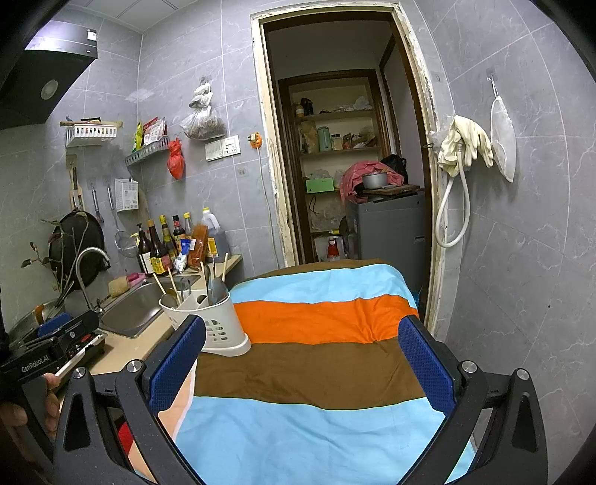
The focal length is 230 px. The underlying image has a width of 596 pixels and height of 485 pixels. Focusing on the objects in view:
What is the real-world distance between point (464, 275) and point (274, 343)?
94.1 cm

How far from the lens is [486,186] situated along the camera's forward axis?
618 millimetres

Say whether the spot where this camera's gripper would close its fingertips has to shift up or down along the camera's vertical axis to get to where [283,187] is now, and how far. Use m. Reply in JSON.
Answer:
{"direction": "up", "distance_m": 0.312}

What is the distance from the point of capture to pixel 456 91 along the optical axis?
2.022 ft

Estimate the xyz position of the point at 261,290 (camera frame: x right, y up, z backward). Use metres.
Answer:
(-0.109, -0.112, -0.648)

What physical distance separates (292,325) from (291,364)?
123mm

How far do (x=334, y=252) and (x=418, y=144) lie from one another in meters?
1.11

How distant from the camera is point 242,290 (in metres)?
0.67

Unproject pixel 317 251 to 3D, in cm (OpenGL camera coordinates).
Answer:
(19.0, 0.2, -237.2)

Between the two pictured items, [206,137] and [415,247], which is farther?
[415,247]

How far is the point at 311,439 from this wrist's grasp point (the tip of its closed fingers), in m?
0.23

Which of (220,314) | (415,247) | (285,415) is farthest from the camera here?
(415,247)

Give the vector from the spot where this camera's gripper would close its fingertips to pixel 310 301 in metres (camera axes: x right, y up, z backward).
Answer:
(0.028, -0.092, -0.452)

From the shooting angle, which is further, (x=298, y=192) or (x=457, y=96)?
(x=298, y=192)

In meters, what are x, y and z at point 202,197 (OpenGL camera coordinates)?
(-0.462, 0.254, -1.002)

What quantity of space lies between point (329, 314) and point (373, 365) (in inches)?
7.55

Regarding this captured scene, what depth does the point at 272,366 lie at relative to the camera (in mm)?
381

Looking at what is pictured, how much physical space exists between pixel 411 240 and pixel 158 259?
55.18 inches

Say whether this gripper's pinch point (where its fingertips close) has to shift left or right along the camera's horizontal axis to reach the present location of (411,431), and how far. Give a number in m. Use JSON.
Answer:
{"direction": "right", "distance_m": 0.147}

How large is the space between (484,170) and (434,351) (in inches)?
35.19

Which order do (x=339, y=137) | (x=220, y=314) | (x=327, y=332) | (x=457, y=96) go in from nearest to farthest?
1. (x=220, y=314)
2. (x=327, y=332)
3. (x=457, y=96)
4. (x=339, y=137)

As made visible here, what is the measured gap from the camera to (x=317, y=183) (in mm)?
2029

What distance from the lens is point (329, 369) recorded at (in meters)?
0.36

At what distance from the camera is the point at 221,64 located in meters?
0.77

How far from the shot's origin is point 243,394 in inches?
12.45

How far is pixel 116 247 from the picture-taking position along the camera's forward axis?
0.83 metres

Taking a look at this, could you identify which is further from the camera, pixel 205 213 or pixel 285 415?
pixel 205 213
